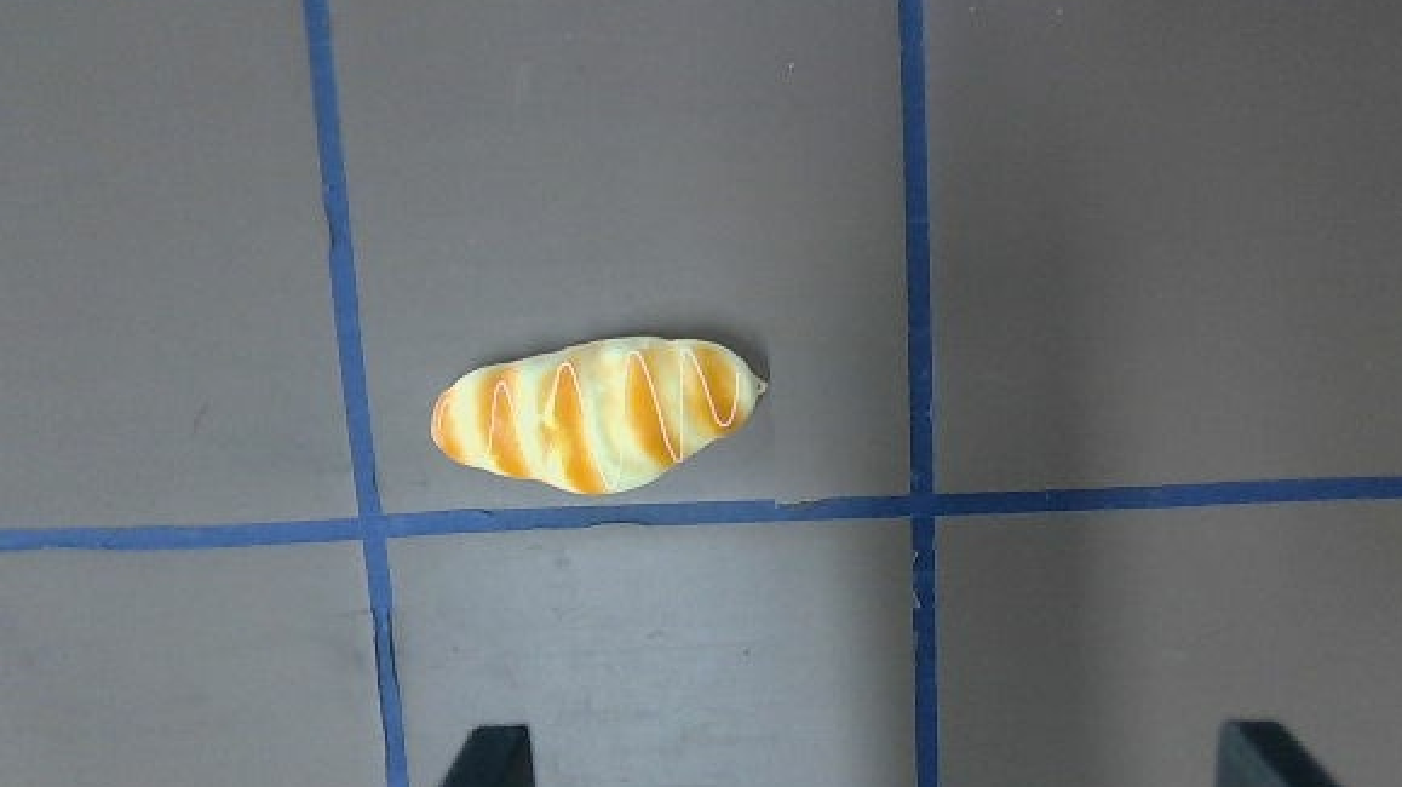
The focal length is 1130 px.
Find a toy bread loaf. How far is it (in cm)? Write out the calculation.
Pixel: (601, 412)
Edges: (444, 453), (763, 382)
Apparent size = √((763 - 444)² + (453 - 382)²) = 327 px
Actual size ≈ 13.5 cm
Distance from the camera = focal length · actual size / apparent size = 1130 · 13.5 / 327 = 46.7 cm
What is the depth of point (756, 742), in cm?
51.4
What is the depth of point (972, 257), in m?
0.47
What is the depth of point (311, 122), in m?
0.47
